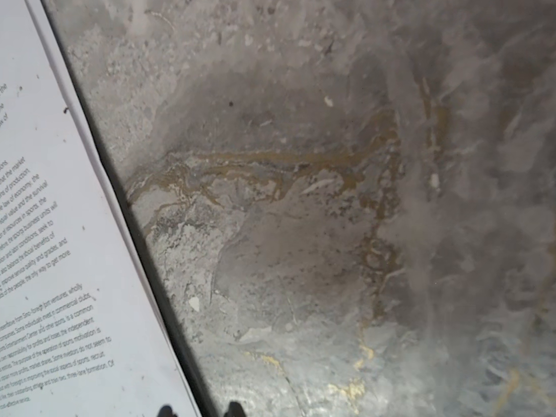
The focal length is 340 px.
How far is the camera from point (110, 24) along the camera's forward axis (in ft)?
0.424

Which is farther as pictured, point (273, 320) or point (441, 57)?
point (273, 320)

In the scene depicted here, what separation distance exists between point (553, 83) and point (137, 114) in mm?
125

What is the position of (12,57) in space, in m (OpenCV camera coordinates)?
(-0.128, -0.070, 0.144)

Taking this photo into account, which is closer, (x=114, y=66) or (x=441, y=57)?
(x=441, y=57)

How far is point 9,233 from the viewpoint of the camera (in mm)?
157

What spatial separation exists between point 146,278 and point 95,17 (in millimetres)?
105

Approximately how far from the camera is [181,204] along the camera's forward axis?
13.2 centimetres

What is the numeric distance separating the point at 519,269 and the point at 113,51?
0.152 meters

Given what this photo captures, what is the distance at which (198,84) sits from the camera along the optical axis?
0.405ft

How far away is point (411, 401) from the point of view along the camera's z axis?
120 mm

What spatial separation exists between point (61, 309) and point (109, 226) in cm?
5.6

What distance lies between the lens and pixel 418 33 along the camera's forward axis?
0.107m

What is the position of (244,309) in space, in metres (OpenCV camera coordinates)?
(-0.014, 0.037, 0.131)

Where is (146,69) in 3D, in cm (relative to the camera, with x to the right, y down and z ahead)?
(-5.2, -5.1, 12.8)

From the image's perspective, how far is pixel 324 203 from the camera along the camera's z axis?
0.119 metres

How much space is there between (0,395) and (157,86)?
8.37 inches

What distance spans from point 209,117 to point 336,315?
80mm

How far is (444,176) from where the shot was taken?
11.0 centimetres

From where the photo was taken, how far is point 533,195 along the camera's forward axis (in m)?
0.106
